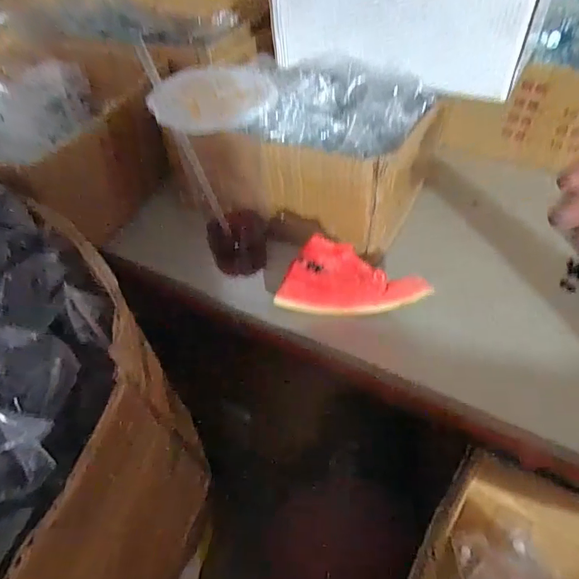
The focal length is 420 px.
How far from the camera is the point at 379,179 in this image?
1.186 ft

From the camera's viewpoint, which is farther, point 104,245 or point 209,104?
point 104,245

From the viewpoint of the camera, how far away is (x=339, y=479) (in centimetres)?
47.4

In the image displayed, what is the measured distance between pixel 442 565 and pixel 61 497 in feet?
1.22

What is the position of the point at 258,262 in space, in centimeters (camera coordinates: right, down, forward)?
(-3.2, -2.8, 43.4)

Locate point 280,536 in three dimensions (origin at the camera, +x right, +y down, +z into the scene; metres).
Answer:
(-0.010, 0.261, 0.446)

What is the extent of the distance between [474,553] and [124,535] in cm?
34.7

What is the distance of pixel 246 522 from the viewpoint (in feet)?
1.46

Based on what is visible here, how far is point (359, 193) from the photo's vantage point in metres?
0.38

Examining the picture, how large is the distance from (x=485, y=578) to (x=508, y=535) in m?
0.05

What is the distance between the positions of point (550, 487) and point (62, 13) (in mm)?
841

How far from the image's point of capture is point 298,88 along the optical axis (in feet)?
1.39

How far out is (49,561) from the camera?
20.1cm

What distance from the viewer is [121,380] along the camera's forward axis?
0.822 ft

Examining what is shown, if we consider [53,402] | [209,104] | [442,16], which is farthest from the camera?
[442,16]

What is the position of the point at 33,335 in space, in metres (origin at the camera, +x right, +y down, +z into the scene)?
(-0.165, 0.030, 0.272)

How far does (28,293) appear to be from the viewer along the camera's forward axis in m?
0.29

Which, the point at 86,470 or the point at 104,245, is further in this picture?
the point at 104,245

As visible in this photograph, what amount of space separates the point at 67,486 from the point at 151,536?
4.66 inches

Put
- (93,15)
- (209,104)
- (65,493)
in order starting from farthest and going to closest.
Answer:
(93,15), (209,104), (65,493)

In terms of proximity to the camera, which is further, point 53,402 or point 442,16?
point 442,16

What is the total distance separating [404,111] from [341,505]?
41.5cm

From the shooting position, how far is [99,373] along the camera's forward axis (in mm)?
268
